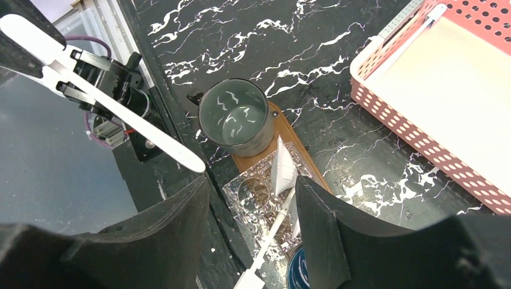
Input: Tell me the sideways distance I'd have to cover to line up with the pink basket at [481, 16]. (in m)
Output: It's 0.326 m to the right.
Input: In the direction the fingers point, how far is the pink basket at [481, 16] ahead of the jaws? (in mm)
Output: Around 285 mm forward.
